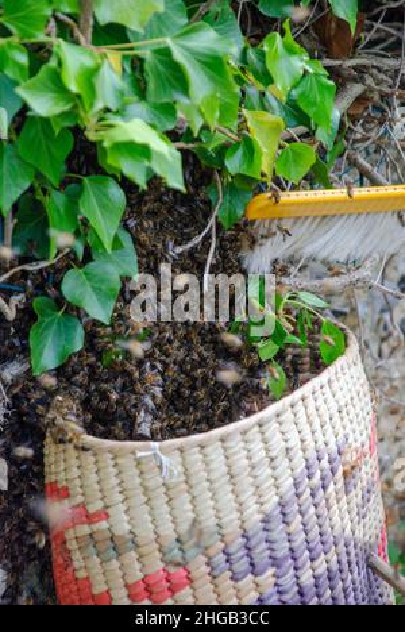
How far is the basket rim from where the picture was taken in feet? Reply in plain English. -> The distance from the camera to the basket rim is 4.2 feet.
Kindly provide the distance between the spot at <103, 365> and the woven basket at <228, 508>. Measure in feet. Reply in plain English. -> Measured point to point, the spot at <103, 365> and the woven basket at <228, 508> are 0.7 feet apart.
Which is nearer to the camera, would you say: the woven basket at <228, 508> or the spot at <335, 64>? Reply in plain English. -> Of the two, the woven basket at <228, 508> and the spot at <335, 64>, the one nearest the camera is the woven basket at <228, 508>.
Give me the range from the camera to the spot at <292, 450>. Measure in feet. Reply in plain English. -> As far as I can tell, the spot at <292, 450> is 4.3 feet from the camera.
